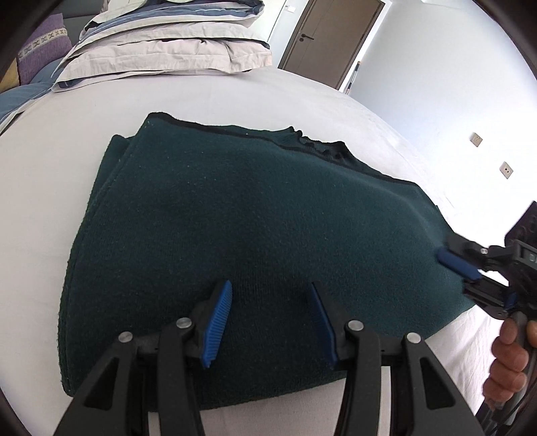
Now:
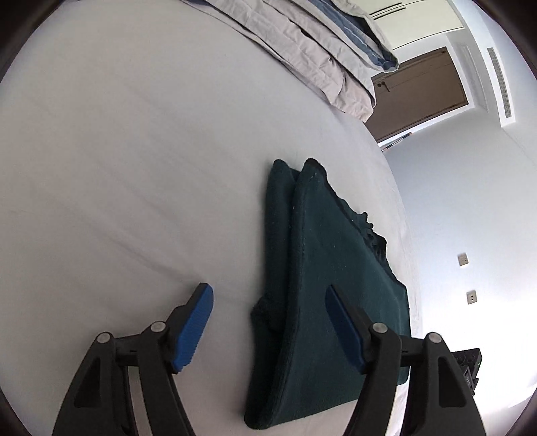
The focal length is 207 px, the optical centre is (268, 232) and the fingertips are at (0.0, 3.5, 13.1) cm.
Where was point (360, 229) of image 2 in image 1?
[277, 141]
